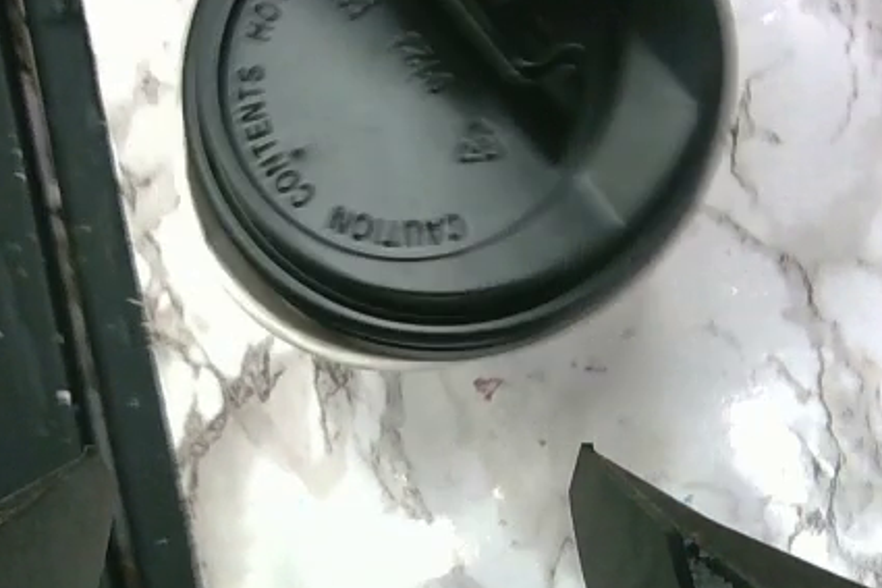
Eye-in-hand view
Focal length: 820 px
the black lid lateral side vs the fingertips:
Right.
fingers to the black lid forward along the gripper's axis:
20 mm.
